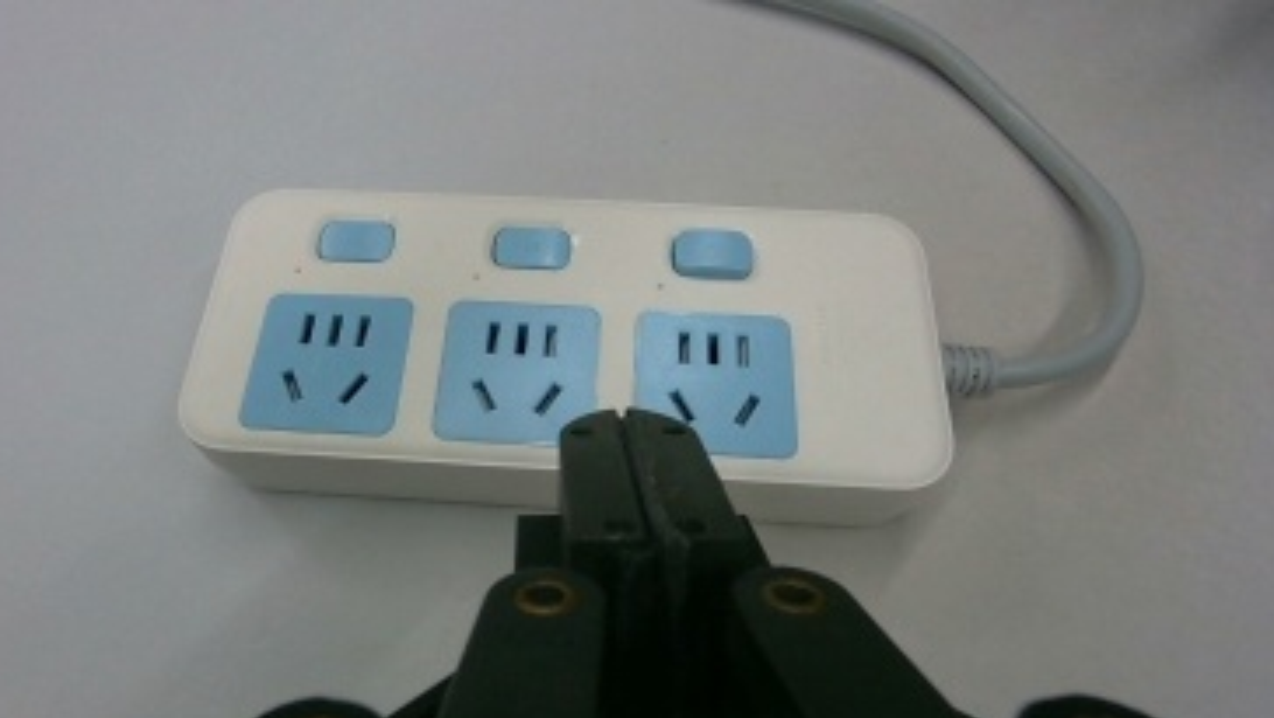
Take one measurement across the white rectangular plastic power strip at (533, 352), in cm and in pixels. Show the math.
Real size ≈ 16.5 cm
Opposite edges: (201, 335), (938, 374)
Apparent size = √((938 − 201)² + (374 − 335)²) = 738 px
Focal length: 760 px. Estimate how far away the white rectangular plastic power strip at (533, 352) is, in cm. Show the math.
Distance from the camera = focal length × real size / apparent size = 760 × 16.5 / 738 = 17.0 cm
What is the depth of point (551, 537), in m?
0.092
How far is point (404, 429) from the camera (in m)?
0.162
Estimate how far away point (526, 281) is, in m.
0.177
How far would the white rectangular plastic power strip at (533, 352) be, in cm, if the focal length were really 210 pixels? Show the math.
Distance from the camera = focal length × real size / apparent size = 210 × 16.5 / 738 = 4.7 cm
